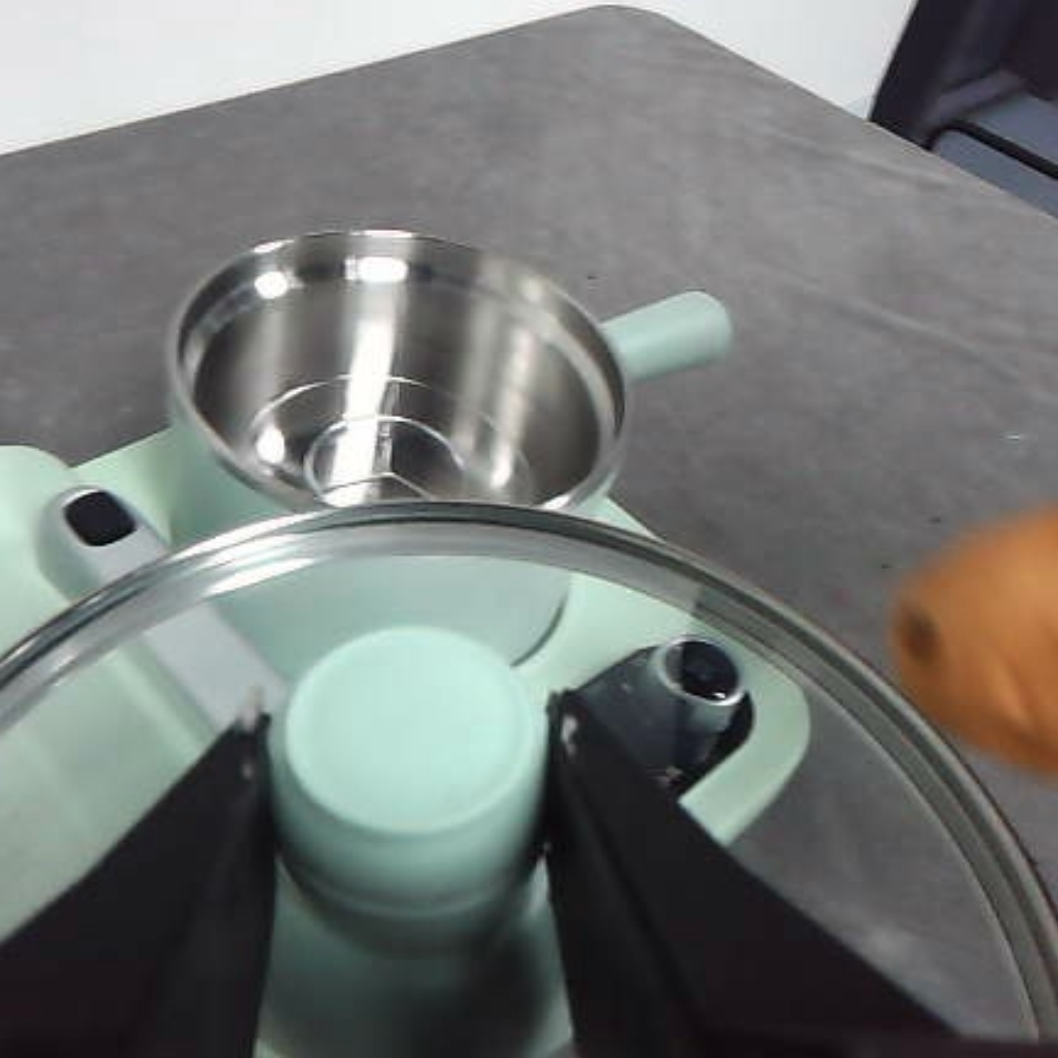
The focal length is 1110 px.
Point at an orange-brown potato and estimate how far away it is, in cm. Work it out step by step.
Position in the image: (1037, 630)
Edge pixels: (1033, 513), (1033, 767)
Apparent size = 767 - 513 = 254 px
Real size ≈ 5.6 cm
Distance = focal length × real size / apparent size = 1110 × 5.6 / 254 = 24.5 cm
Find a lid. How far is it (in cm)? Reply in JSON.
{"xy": [829, 789], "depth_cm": 44.2}
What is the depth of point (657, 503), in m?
0.550
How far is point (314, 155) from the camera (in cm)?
74.5
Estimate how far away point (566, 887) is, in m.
0.107
